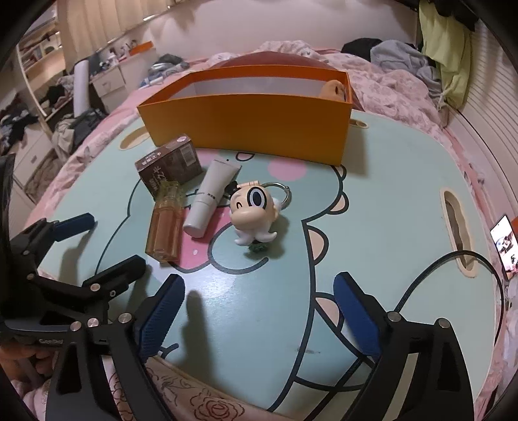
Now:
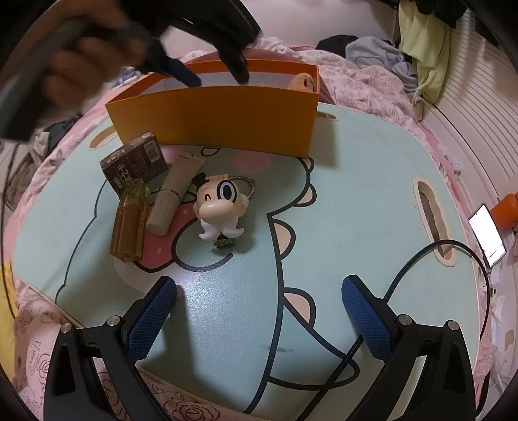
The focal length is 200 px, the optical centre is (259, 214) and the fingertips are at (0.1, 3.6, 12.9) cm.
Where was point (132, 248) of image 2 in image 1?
[167, 248]
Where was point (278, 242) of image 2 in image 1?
[312, 248]
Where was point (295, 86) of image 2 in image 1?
[326, 94]
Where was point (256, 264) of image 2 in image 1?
[290, 269]
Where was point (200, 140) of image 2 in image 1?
[234, 145]
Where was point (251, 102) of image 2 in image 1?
[283, 110]
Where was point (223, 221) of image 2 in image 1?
[256, 227]
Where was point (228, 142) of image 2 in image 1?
[262, 148]
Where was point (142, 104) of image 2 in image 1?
[174, 108]
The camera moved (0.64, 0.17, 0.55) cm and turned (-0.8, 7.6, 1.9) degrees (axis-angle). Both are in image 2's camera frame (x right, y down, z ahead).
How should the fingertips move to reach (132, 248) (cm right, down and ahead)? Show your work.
Match in image 1: (167, 248)
Lens distortion: too large to triangulate
Depth by eye ≈ 11.7 cm
Right of the camera ≈ -8.9 cm
Down from the camera ≈ 2.3 cm
Offset = (right, down, depth) - fingertips = (-8.9, 2.3, 11.7) - (0.1, 3.6, 12.9) = (-9.0, -1.3, -1.2) cm
Would the fingertips close on that exact spot? no
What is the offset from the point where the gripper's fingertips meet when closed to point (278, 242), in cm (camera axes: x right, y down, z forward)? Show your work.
Match in image 1: (312, 248)
Lens distortion: small
Without the rotation = (312, 248) rotated by (0.8, -7.6, -1.9) degrees = (285, 243)
Disparity in x = 285 - 278 = 7 px, too small to triangulate
Depth by eye ≈ 12.9 cm
Right of the camera = (x - centre x) × depth / focal length = (278 - 259) × 12.9 / 200 = 1.2 cm
Down from the camera = (y - centre y) × depth / focal length = (242 - 214) × 12.9 / 200 = 1.8 cm
Offset = (right, down, depth) - fingertips = (1.2, 1.8, 12.9) - (0.1, 3.6, 12.9) = (1.1, -1.8, 0.0) cm
Would the fingertips close on that exact spot? maybe
